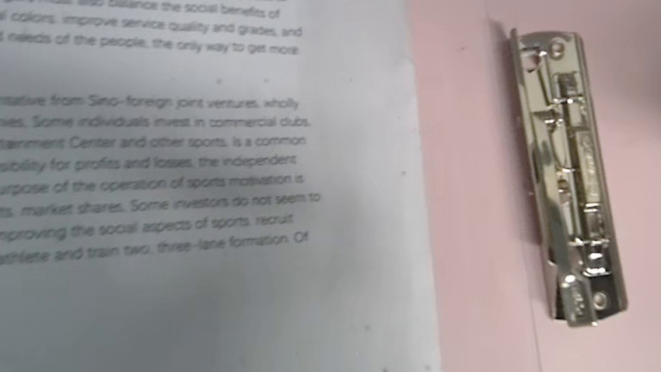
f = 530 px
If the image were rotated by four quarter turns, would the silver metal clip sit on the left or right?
right
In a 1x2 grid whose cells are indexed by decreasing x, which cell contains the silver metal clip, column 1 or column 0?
column 0
